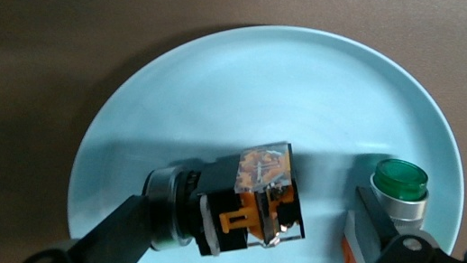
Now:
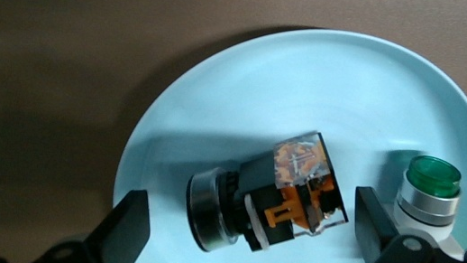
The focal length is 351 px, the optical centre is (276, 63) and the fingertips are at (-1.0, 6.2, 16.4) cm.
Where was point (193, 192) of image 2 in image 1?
[150, 188]
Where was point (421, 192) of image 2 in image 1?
[387, 196]
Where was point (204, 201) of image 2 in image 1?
[160, 197]
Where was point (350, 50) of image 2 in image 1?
[321, 51]
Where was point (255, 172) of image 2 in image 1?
[217, 173]
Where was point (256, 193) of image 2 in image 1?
[213, 194]
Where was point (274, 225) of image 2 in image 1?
[228, 231]
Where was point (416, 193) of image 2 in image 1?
[382, 197]
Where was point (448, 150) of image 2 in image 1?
[416, 153]
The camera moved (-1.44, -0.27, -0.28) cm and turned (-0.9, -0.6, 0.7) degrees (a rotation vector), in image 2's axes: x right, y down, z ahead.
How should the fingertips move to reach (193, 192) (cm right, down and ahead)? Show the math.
Same point in image 1: (150, 188)
Lens distortion: small
With the camera's turn undone = (150, 188) rotated by (0.9, 0.6, -0.7) degrees = (156, 183)
Parallax in x = 156 - 193 = -37 px
Pixels from centre = 156 - 276 = -120 px
Depth = (focal length * move right - pixels from centre * move ahead) / parallax = (351 * (-1.44) - (-120) * (-0.28)) / (-37) = (-505.44 - 33.6) / (-37) = -539.04 / (-37) = 14.6 cm
Right of the camera = (x - centre x) * depth / focal length = (193 - 276) * 14.6 / 351 = -3.5 cm
Down from the camera = (y - centre y) * depth / focal length = (192 - 63) * 14.6 / 351 = 5.4 cm
Offset = (right, down, depth) - fingertips = (-3.5, 5.4, 14.6) - (-1.0, 6.2, 16.4) = (-2.5, -0.8, -1.8) cm
Between the fingers? maybe
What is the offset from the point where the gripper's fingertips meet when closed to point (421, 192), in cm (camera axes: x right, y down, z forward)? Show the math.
Same point in image 1: (387, 196)
Lens distortion: small
With the camera's turn undone = (387, 196) rotated by (0.9, 0.6, -0.7) degrees = (392, 189)
Parallax in x = 392 - 421 = -29 px
Pixels from centre = 392 - 276 = 116 px
Depth = (focal length * move right - pixels from centre * move ahead) / parallax = (351 * (-1.44) - 116 * (-0.28)) / (-29) = (-505.44 - (-32.48)) / (-29) = -472.96 / (-29) = 16.3 cm
Right of the camera = (x - centre x) * depth / focal length = (421 - 276) * 16.3 / 351 = 6.7 cm
Down from the camera = (y - centre y) * depth / focal length = (192 - 63) * 16.3 / 351 = 6.0 cm
Offset = (right, down, depth) - fingertips = (6.7, 6.0, 16.3) - (-1.0, 6.2, 16.4) = (7.7, -0.2, -0.1) cm
Between the fingers? no
